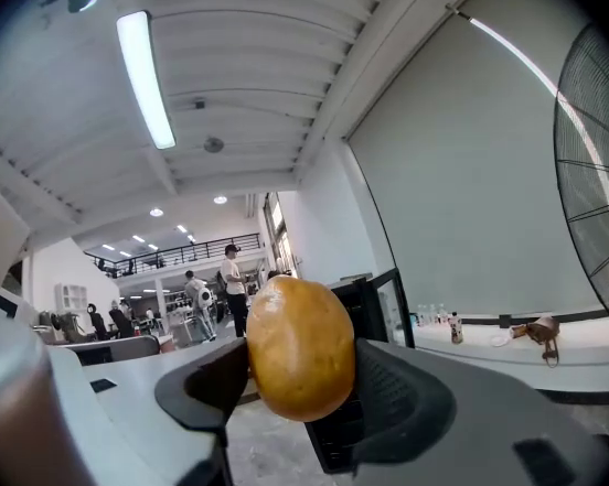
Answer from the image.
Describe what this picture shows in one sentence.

A gripper with dark fingers holds a shiny orange-brown, rounded object in a large white room with people and office equipment in the background.

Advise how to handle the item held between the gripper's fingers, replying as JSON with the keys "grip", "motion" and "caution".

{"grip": "hold it gently but securely on both sides", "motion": "move slowly and lower it before releasing", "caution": "its smooth, rounded surface could slip or roll, and squeezing hard could damage it"}

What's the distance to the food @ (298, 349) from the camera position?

The camera is 6.8 centimetres from the food @ (298, 349).

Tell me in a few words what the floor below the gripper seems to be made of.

Grey concrete, by the look of it

